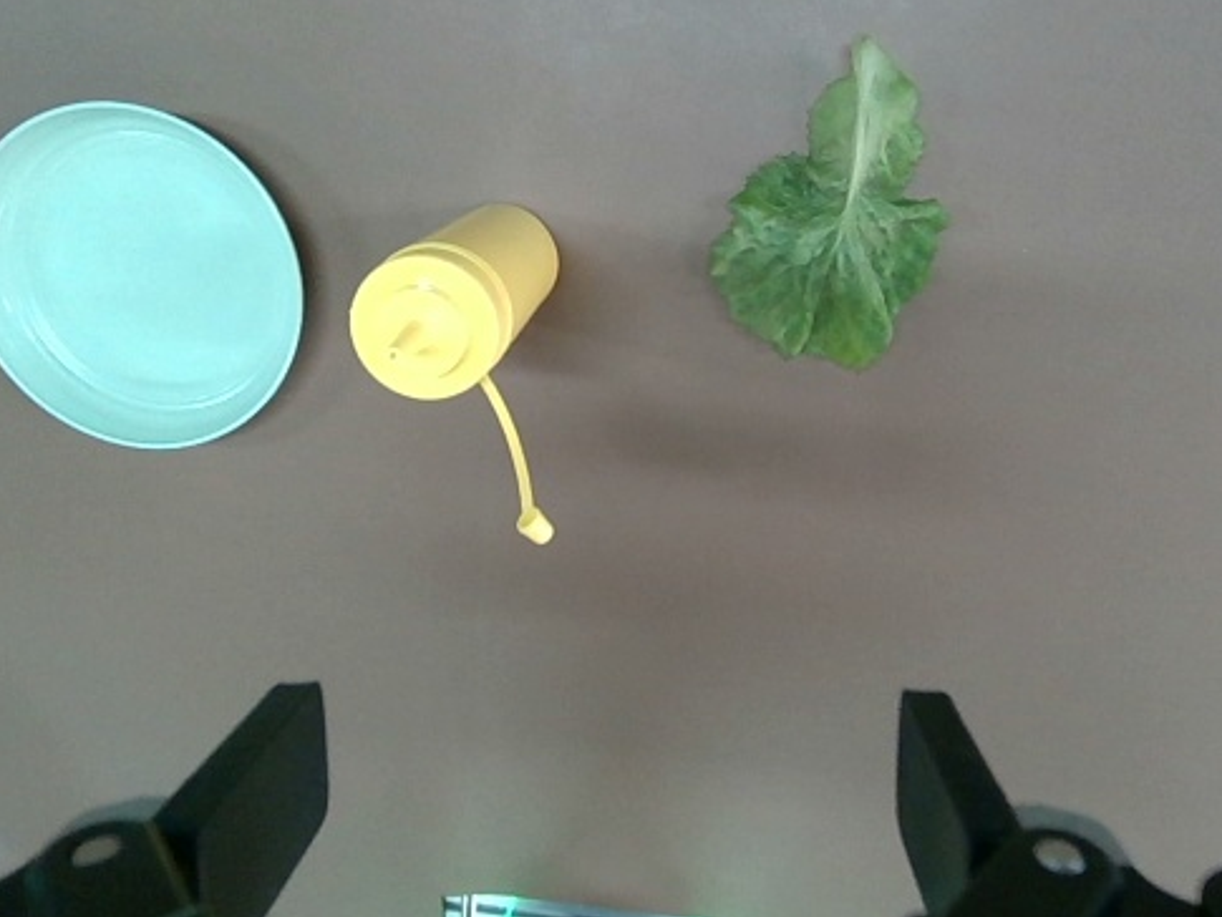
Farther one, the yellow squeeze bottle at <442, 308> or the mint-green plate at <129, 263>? The mint-green plate.
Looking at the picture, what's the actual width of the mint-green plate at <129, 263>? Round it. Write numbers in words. Twenty centimetres.
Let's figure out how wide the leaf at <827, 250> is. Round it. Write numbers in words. Fourteen centimetres.
